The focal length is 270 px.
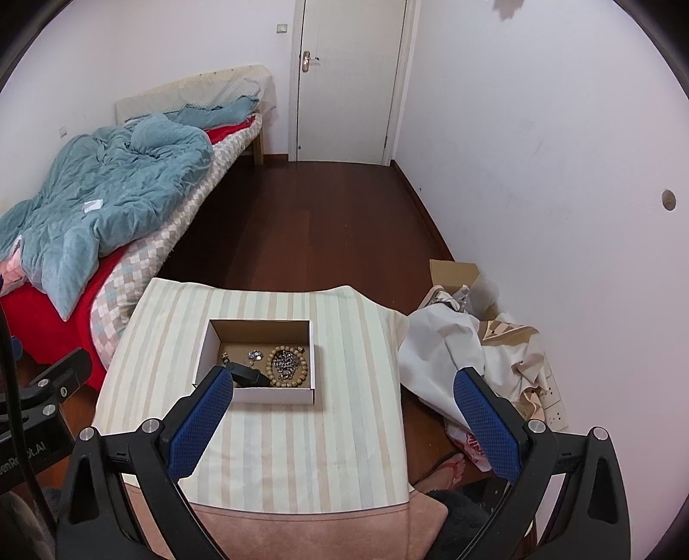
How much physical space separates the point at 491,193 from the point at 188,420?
45.67 inches

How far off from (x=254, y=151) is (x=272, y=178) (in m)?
0.41

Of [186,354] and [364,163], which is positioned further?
[364,163]

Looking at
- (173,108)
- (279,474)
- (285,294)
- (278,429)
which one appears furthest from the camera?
(173,108)

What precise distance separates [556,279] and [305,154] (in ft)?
7.26

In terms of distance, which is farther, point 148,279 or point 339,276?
point 339,276

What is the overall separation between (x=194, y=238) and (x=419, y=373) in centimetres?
134.2

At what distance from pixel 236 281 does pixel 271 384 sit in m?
0.85

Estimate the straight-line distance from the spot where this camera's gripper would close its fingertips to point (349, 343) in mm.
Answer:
361

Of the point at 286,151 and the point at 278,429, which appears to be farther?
the point at 286,151

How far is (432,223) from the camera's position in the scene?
1.53m

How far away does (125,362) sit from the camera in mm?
387

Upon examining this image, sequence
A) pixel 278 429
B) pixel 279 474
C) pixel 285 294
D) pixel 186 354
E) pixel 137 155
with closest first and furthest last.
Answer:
1. pixel 279 474
2. pixel 278 429
3. pixel 186 354
4. pixel 285 294
5. pixel 137 155

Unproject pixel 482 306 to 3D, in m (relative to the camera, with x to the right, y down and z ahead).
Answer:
(0.548, 0.055, 0.941)

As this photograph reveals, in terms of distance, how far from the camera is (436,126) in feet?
4.32

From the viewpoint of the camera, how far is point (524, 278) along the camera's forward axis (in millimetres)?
754

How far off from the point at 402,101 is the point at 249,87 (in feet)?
4.17

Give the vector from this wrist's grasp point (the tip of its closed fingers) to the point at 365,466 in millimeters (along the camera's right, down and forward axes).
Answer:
(33, 223, 207)

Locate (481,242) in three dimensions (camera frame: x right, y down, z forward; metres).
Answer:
(0.595, -0.217, 1.020)

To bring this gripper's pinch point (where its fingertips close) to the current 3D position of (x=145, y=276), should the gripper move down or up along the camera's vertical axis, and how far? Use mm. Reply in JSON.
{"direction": "up", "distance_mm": 81}

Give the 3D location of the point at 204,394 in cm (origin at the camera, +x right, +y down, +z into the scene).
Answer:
(-5.2, 3.8, 8.5)

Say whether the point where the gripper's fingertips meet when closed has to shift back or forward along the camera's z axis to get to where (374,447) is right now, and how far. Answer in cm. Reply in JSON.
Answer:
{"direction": "forward", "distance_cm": 22.8}

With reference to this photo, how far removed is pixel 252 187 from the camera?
1.80m

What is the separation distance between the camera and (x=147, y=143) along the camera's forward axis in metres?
0.93

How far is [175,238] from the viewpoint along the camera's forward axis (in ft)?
2.37

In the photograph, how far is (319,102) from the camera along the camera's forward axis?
1.79 meters

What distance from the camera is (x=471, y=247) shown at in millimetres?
1112
